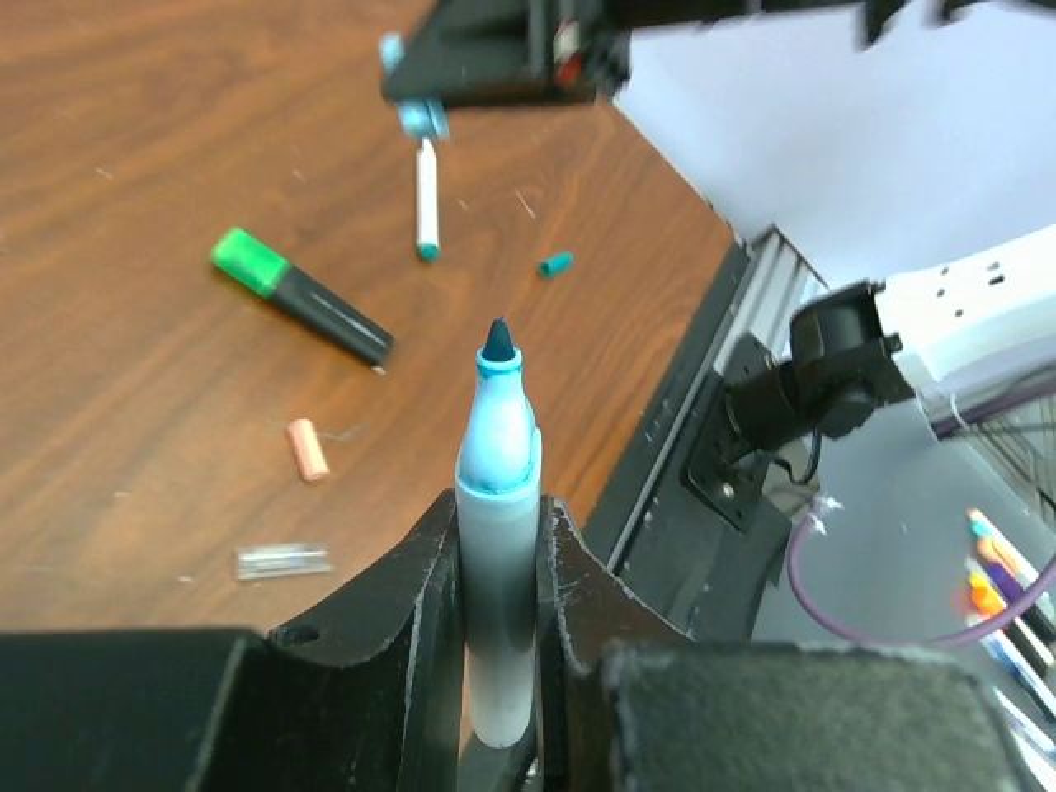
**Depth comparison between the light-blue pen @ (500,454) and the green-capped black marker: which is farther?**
the green-capped black marker

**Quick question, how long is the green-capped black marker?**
10.5 cm

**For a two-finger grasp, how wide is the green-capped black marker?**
2.3 cm

